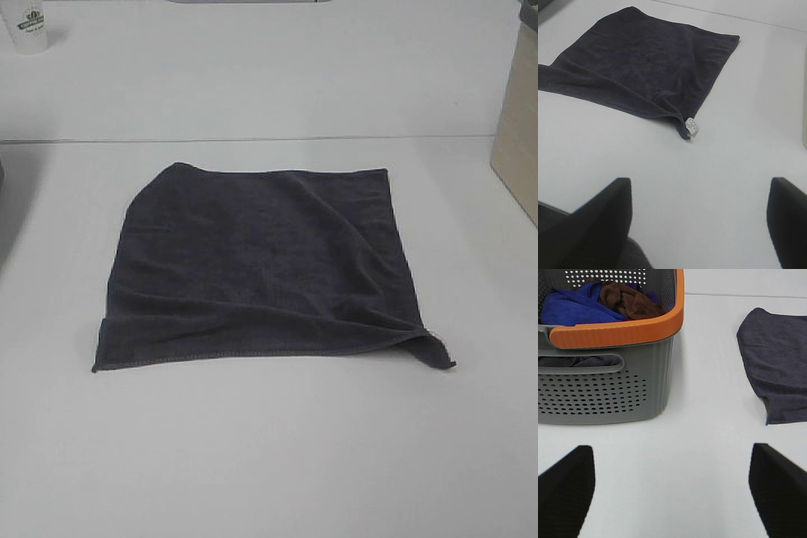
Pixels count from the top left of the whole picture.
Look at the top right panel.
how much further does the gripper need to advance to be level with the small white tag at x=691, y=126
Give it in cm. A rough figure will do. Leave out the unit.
33
